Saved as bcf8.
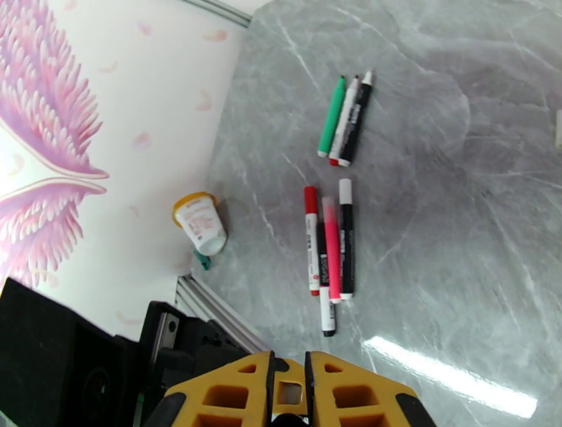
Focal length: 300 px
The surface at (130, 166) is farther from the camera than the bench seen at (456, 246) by 36.1 centimeters.
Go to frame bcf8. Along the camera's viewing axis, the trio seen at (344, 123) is 36.5 centimeters out.
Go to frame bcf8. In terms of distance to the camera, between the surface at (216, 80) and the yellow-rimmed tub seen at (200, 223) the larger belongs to the surface at (216, 80).
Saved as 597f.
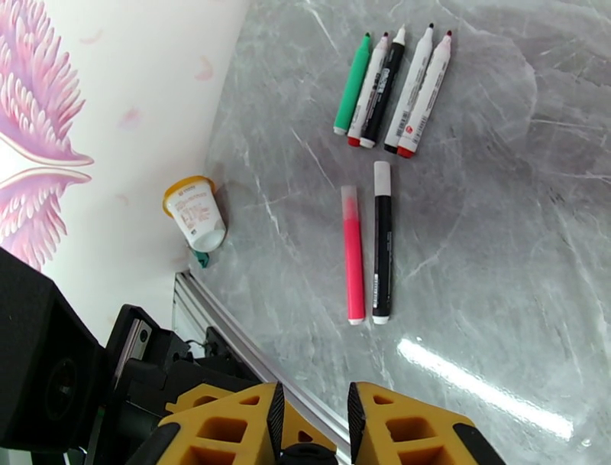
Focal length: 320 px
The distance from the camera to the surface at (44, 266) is 48.9 centimeters.
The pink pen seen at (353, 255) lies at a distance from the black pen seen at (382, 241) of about 3.7 centimeters.
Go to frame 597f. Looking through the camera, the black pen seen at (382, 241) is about 27.8 centimeters away.
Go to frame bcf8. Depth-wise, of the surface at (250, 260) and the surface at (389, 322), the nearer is the surface at (389, 322).
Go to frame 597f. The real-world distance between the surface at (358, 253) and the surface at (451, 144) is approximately 13.1 centimeters.
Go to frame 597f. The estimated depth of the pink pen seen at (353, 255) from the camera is 30.3 centimeters.
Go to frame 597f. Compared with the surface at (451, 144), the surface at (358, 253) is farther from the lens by 6.1 centimeters.
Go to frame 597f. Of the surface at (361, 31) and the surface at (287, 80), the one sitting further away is the surface at (287, 80).
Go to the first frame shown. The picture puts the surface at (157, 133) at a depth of 63.9 centimeters.
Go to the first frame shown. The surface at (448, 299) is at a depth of 25.3 centimeters.
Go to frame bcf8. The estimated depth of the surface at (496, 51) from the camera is 22.0 centimeters.
